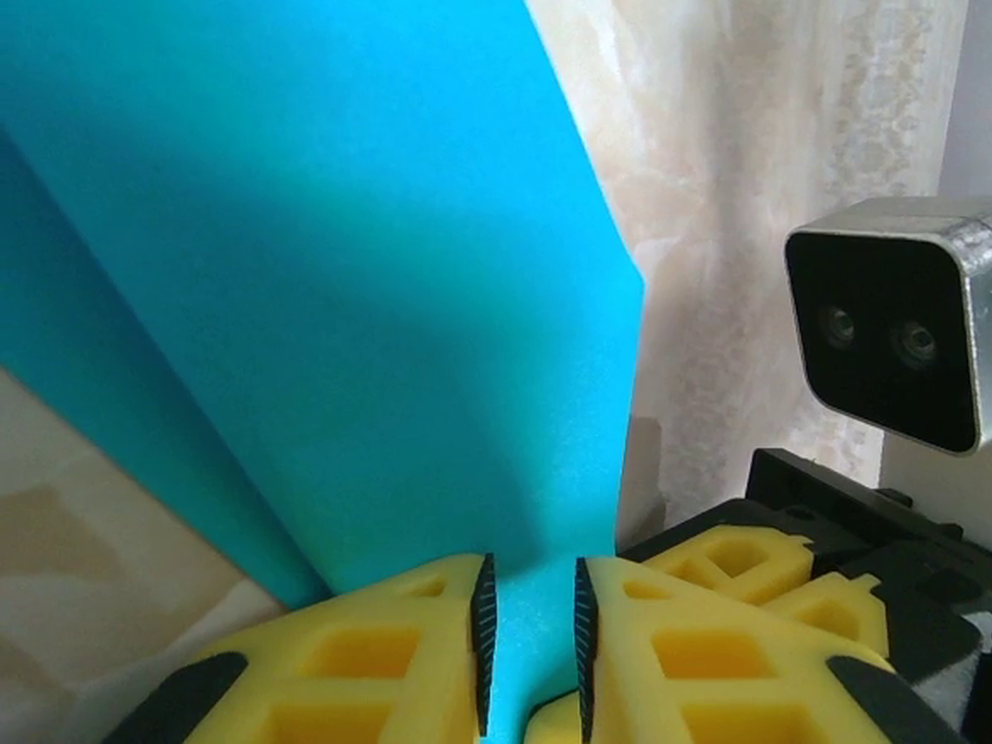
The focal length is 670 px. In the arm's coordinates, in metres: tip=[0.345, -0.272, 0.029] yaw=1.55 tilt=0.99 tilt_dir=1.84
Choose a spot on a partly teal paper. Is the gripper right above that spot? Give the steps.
Partly teal paper: pixel (306, 142)
Spot straight below the gripper: (503, 574)
Gap right in the picture ≈ -0.026 m
Gap up in the picture ≈ 0.058 m
Picture right, in the arm's axes = (cos(yaw), sin(yaw)) = (cos(1.55), sin(1.55)) = (0.021, 1.000)
Picture up, in the arm's axes = (-sin(yaw), cos(yaw)) = (-1.000, 0.021)
Move = gap right × picture right + gap up × picture up = -0.026 × (0.021, 1.000) + 0.058 × (-1.000, 0.021) = (-0.059, -0.025) m
New position = tip + move = (0.345, -0.272) + (-0.059, -0.025) = (0.286, -0.297) m
Distance to move = √((-0.059)² + (-0.025)²) = 0.064 m
Lined up (within 0.02 m)? 0.064 ≥ 0.02, so no
